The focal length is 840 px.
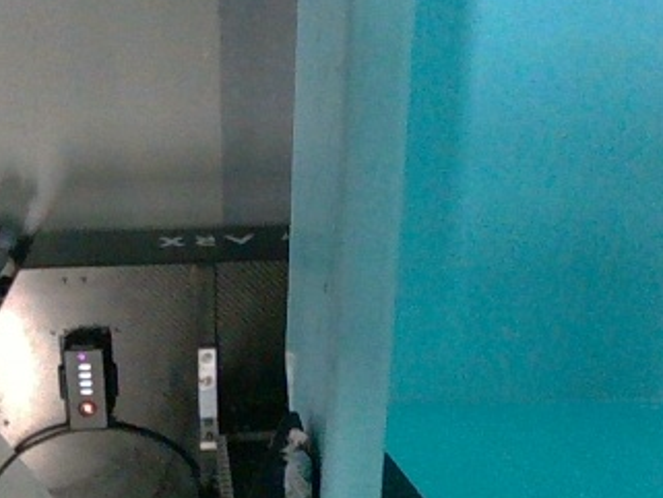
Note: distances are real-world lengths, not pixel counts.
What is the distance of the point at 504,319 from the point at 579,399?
0.031 metres

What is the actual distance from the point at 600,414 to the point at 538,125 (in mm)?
73

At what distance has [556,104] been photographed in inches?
6.79

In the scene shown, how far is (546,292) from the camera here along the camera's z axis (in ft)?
0.606

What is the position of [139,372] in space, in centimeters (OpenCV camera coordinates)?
(-19.5, 12.5, 82.0)

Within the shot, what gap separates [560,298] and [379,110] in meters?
0.132

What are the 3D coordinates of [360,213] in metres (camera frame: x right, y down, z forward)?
(0.002, -0.003, 0.067)

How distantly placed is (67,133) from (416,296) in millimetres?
823

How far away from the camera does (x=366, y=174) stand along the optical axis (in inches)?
2.57

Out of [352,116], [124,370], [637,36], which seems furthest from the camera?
[124,370]

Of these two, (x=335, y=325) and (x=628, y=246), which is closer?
(x=335, y=325)

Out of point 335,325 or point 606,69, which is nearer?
point 335,325

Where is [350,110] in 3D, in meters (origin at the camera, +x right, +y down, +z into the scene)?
(0.001, -0.011, 0.064)

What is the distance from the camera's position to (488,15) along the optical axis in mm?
165

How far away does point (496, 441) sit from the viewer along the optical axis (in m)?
0.204

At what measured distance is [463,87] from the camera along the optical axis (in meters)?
0.168

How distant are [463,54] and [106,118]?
835 mm

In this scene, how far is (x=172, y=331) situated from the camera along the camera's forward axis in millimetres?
813

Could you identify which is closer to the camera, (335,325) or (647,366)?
(335,325)

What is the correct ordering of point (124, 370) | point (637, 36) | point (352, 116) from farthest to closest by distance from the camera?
1. point (124, 370)
2. point (637, 36)
3. point (352, 116)

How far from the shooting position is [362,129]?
0.063 m

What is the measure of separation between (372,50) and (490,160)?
11.5 cm

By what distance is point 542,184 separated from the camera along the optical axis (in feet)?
0.580
